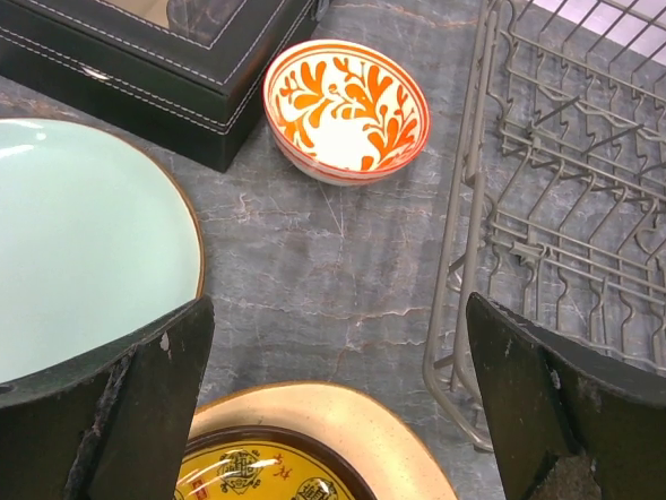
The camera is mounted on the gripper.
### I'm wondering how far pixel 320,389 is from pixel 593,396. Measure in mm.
186

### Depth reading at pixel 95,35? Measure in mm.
252

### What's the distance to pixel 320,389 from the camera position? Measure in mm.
245

